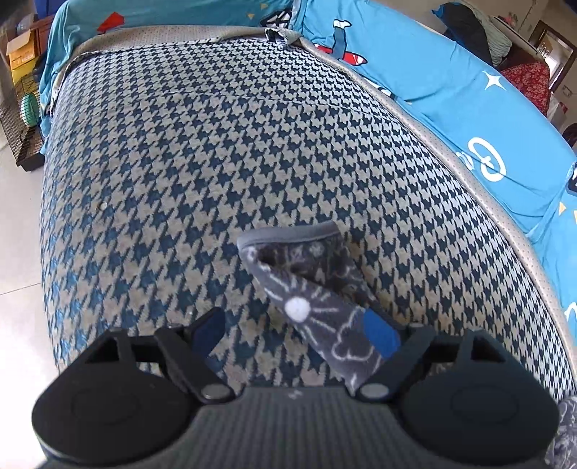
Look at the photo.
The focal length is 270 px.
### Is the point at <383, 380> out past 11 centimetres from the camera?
No

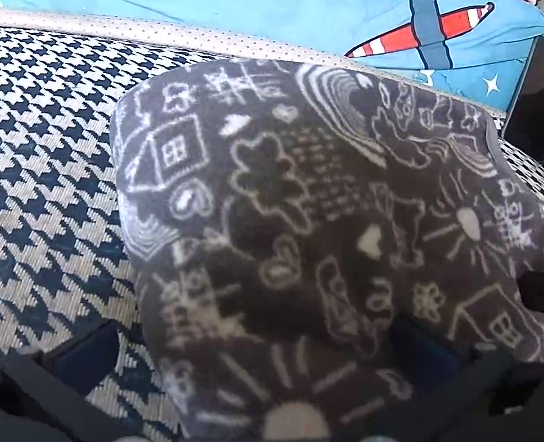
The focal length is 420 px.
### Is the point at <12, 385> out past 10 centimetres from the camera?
No

